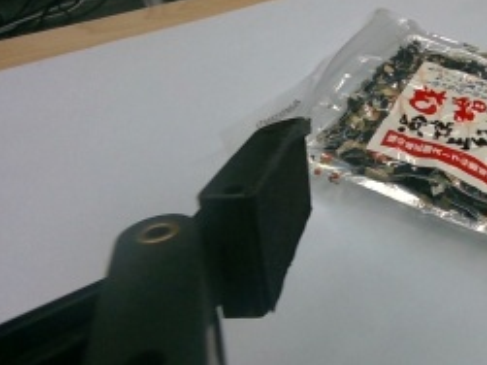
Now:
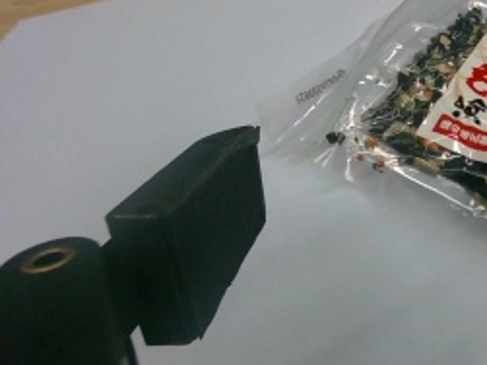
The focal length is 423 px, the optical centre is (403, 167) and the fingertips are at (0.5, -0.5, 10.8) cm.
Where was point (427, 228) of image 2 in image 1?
[381, 228]
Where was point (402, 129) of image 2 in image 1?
[354, 145]
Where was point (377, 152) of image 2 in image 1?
[332, 166]
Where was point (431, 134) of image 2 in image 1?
[380, 148]
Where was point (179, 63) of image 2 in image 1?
[145, 102]
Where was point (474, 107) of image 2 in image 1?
[417, 123]
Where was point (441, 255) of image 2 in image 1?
[394, 250]
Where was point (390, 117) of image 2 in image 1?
[342, 136]
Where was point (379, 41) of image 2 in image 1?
[330, 73]
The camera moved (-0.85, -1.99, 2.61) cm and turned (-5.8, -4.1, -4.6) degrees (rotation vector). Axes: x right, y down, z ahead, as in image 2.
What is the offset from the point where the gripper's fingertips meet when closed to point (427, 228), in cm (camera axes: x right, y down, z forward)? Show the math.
Same point in image 1: (381, 228)
Lens distortion: small
With the camera's turn undone = (381, 228) rotated by (5.8, 4.1, 4.6) degrees = (408, 184)
Disparity in y = 184 − 228 = -44 px
Pixels from centre = 184 − 167 = 17 px
Depth = (focal length × move down − pixels from centre × move ahead) / disparity = (423 × (-1.99) − 17 × 2.61) / (-44) = (-841.77 − 44.37) / (-44) = -886.14 / (-44) = 20.1 cm
Right of the camera = (x − centre x) × depth / focal length = (427 − 403) × 20.1 / 423 = 1.1 cm
Down from the camera = (y − centre y) × depth / focal length = (228 − 167) × 20.1 / 423 = 2.9 cm
Offset = (right, down, depth) − fingertips = (1.1, 2.9, 20.1) − (0.5, -0.5, 10.8) = (0.6, 3.4, 9.3) cm
Between the fingers? no
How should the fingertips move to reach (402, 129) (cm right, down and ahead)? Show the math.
Same point in image 1: (354, 145)
Lens distortion: small
With the camera's turn undone = (354, 145) rotated by (5.8, 4.1, 4.6) degrees = (388, 99)
Disparity in y = 99 − 129 = -30 px
Pixels from centre = 99 − 167 = -68 px
Depth = (focal length × move down − pixels from centre × move ahead) / disparity = (423 × (-1.99) − (-68) × 2.61) / (-30) = (-841.77 − (-177.48)) / (-30) = -664.29 / (-30) = 22.1 cm
Right of the camera = (x − centre x) × depth / focal length = (402 − 403) × 22.1 / 423 = -0.1 cm
Down from the camera = (y − centre y) × depth / focal length = (129 − 167) × 22.1 / 423 = -2.0 cm
Offset = (right, down, depth) − fingertips = (-0.1, -2.0, 22.1) − (0.5, -0.5, 10.8) = (-0.6, -1.5, 11.3) cm
Between the fingers? no
